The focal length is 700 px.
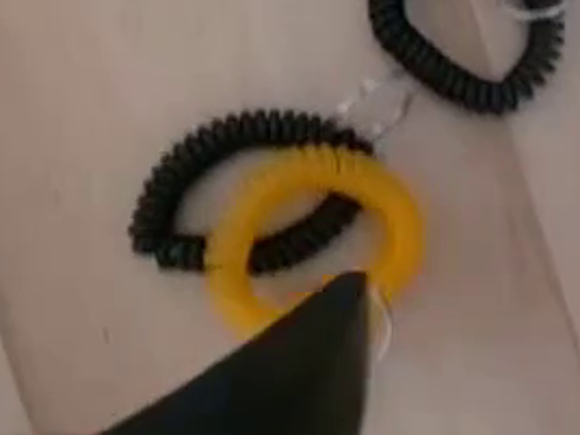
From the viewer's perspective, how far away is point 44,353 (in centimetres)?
19.3

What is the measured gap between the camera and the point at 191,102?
18.9 centimetres

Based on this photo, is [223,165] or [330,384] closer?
[330,384]

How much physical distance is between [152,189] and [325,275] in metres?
0.05

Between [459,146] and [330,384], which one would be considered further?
[459,146]

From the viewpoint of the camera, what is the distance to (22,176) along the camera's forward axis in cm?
19.3

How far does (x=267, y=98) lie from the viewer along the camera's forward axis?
18.7 cm

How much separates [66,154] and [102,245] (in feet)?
0.08

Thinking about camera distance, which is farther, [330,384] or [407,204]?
[407,204]

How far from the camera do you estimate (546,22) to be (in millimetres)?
175

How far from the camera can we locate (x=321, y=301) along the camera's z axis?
0.306 feet

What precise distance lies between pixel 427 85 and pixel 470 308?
61 millimetres

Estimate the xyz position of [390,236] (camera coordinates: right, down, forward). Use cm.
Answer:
(2.6, 0.5, 17.9)

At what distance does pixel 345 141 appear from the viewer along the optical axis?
18.1 cm

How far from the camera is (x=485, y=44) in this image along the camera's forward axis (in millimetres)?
181

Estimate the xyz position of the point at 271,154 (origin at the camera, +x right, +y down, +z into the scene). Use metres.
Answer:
(-0.004, -0.016, 0.185)

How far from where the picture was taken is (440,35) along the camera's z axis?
0.18 metres

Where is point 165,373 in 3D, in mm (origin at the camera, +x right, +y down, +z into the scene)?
(-30, 40, 191)

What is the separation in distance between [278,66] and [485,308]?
0.278 ft

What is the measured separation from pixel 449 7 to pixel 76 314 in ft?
0.41
